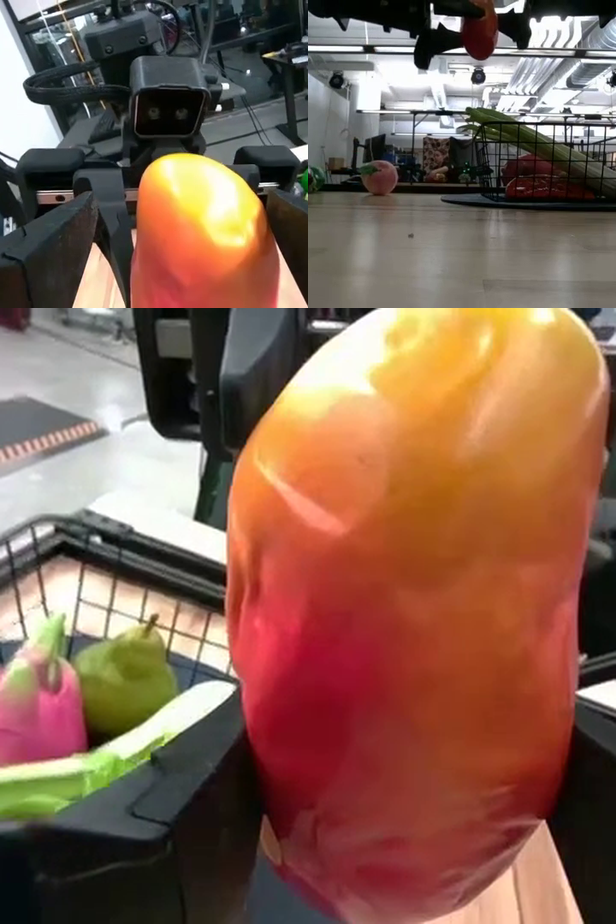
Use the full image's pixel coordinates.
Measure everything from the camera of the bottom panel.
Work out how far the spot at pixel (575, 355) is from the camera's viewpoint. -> Close to 2.6 in.
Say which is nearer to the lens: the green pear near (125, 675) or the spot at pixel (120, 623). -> The green pear near (125, 675) is nearer.
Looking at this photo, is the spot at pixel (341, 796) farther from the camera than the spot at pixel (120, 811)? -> yes
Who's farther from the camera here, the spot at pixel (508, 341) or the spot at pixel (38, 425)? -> The farther one is the spot at pixel (38, 425).
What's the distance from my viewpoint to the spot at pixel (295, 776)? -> The depth is 3.3 in.
